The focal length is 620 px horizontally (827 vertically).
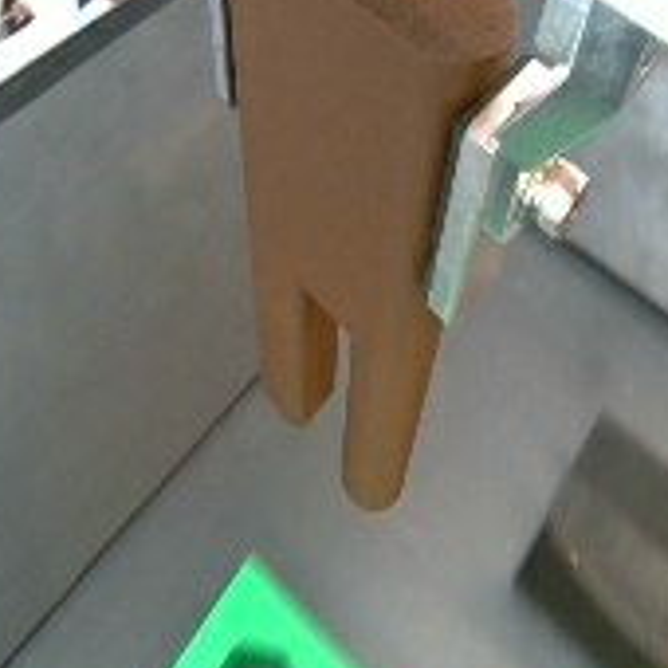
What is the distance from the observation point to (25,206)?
37.1cm

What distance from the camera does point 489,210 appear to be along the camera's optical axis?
0.362 feet

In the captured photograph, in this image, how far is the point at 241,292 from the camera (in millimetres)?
461

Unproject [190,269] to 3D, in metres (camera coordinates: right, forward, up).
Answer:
(-0.103, 0.437, 0.035)

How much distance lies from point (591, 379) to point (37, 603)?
0.414 metres

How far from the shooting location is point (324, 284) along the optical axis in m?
0.166

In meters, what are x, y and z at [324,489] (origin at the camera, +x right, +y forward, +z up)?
(-0.007, 0.442, -0.082)

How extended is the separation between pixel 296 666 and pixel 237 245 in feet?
0.738

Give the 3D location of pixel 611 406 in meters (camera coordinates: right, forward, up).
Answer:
(0.211, 0.480, -0.041)

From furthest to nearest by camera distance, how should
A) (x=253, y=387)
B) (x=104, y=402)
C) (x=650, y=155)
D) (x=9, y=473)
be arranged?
(x=650, y=155) > (x=253, y=387) > (x=104, y=402) > (x=9, y=473)

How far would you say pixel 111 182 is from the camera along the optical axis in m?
0.402

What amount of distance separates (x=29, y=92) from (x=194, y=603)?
0.269m

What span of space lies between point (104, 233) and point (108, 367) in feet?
0.219

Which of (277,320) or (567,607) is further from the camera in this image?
(567,607)

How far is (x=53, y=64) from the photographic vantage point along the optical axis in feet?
1.302

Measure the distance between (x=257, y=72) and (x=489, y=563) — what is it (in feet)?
1.136

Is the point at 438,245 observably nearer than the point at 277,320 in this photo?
Yes

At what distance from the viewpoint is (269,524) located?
429 millimetres

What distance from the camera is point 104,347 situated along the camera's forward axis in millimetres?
403

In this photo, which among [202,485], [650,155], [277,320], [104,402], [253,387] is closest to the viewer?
[277,320]

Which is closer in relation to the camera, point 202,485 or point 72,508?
point 72,508

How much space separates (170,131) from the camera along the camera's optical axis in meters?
0.424

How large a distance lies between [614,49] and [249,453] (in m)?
0.389
